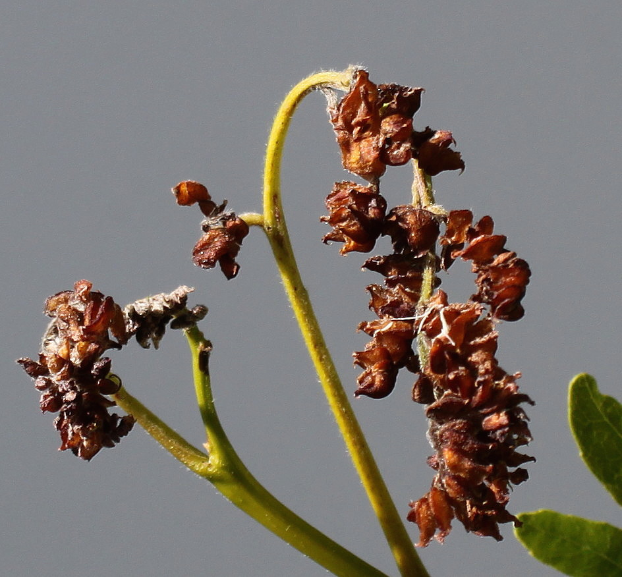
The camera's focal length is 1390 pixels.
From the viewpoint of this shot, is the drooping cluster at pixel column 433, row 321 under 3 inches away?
No
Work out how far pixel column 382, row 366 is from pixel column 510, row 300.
About 0.5 inches
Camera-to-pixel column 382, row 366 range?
About 4.5 inches
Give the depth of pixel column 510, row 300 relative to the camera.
About 4.4 inches
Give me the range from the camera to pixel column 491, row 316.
About 4.4 inches
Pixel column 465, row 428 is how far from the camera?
About 4.3 inches
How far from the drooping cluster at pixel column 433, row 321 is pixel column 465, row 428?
About 0.4 inches
